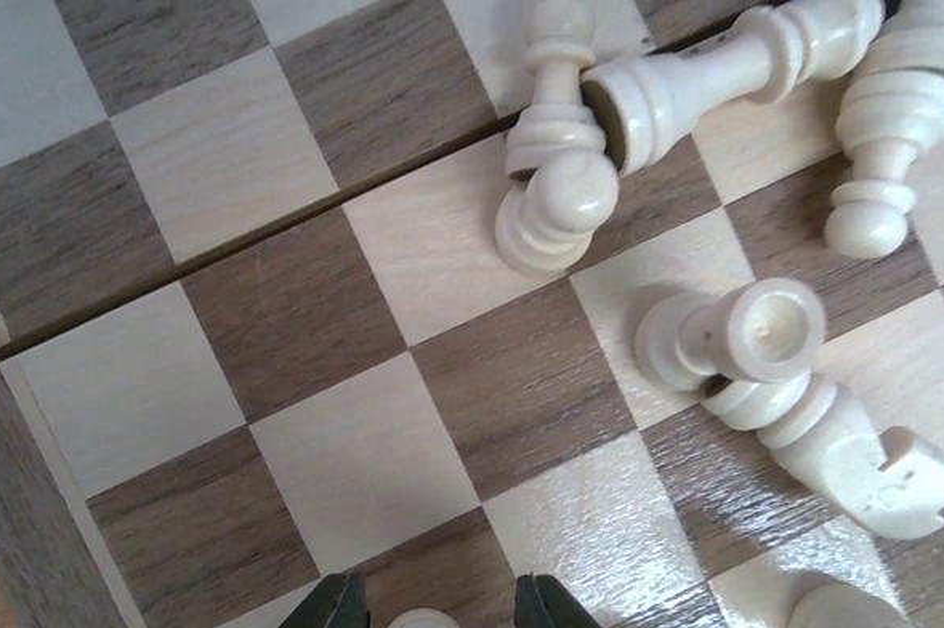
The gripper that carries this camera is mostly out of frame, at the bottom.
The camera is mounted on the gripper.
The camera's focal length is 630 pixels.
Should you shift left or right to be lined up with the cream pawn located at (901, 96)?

right

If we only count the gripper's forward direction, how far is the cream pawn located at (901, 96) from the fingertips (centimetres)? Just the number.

3.6

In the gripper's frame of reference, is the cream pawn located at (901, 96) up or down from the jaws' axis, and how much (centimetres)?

7.2 up

